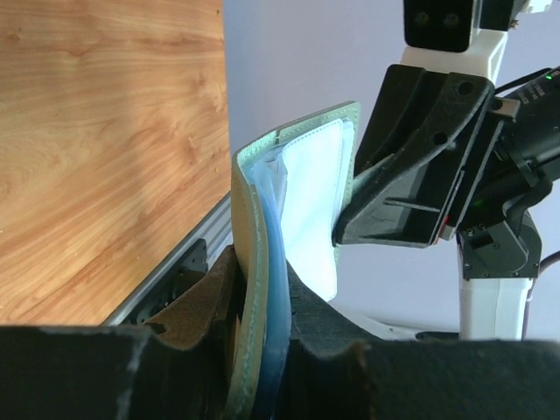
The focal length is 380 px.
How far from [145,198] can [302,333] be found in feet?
1.281

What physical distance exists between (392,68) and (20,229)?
0.280 meters

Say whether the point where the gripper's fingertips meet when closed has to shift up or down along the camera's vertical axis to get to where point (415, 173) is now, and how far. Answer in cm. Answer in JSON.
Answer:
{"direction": "up", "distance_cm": 3.9}

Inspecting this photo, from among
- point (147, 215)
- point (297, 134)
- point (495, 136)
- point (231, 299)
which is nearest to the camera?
point (231, 299)

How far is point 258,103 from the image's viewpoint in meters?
0.692

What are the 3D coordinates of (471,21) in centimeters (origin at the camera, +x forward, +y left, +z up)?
(22.1, -10.9, 10.8)

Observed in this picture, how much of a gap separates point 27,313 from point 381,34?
1.989 feet

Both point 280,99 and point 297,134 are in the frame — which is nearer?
point 297,134

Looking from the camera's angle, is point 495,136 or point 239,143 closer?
point 495,136

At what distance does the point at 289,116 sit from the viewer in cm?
69.3

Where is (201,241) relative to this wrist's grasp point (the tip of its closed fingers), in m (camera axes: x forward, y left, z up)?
(0.428, 0.111, -0.029)

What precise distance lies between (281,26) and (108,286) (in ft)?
1.626

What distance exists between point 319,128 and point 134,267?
1.114 feet

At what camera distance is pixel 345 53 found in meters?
0.633

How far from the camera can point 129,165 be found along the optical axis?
1.284 ft

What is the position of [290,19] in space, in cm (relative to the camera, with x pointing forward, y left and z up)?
(62.6, -1.7, 31.4)

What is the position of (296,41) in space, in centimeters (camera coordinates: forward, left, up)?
(63.9, -2.6, 28.3)

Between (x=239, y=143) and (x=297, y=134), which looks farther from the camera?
(x=239, y=143)

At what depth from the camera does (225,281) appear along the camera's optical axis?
0.347 ft

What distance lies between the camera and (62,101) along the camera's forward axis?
294mm

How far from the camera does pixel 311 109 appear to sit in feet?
2.233

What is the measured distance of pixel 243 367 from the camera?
0.068m

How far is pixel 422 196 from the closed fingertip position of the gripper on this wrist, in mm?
127

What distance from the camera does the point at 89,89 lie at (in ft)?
1.059

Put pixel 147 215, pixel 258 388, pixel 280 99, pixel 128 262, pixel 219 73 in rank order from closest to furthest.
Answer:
1. pixel 258 388
2. pixel 128 262
3. pixel 147 215
4. pixel 219 73
5. pixel 280 99

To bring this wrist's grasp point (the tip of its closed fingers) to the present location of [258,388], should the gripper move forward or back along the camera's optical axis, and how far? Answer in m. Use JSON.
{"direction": "back", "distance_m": 0.080}

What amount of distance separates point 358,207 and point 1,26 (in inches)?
10.15
